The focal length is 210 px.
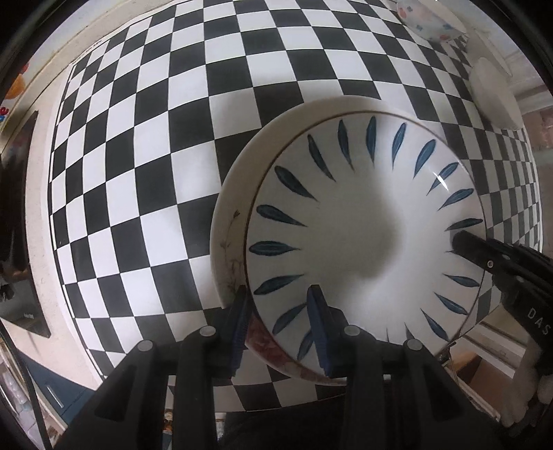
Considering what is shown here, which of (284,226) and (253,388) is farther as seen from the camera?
(253,388)

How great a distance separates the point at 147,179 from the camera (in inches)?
6.25

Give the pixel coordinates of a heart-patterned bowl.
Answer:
(428, 20)

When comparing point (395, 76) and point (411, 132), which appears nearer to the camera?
point (411, 132)

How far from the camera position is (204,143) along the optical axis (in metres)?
0.160

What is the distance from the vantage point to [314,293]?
0.102 m

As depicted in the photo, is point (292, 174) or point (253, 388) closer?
point (292, 174)

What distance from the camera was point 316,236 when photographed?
139 mm

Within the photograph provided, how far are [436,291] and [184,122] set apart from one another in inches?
10.32

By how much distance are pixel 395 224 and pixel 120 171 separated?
0.248 metres

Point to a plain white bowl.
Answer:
(494, 93)

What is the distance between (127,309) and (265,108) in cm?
23.3

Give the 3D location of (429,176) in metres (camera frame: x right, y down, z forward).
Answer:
(0.119, -0.046, 0.132)

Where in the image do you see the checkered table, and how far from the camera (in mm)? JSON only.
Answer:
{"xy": [172, 138], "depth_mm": 158}

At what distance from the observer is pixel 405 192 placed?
0.139 meters

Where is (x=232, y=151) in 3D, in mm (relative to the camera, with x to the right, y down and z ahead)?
(-38, -69, 162)

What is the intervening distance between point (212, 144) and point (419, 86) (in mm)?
252

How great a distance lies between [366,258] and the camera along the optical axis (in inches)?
5.70

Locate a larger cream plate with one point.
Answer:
(231, 214)

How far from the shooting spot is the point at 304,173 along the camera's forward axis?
0.129 meters

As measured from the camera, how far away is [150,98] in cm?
15.2
